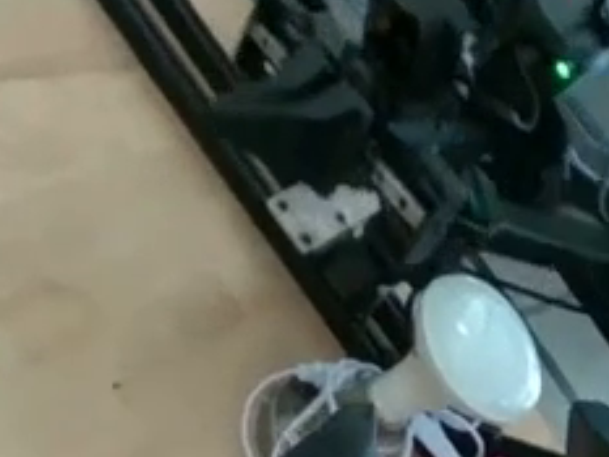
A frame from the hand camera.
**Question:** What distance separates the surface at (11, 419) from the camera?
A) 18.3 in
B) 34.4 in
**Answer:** A

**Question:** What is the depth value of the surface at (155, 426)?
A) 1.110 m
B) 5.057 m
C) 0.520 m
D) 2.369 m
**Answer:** C

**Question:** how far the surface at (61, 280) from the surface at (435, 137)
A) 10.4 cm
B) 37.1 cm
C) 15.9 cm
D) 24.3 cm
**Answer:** D

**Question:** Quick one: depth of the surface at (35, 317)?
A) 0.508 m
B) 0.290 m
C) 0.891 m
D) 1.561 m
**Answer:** A

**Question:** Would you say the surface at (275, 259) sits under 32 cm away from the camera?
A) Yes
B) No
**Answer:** B

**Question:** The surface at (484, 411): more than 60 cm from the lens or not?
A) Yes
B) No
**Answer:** B

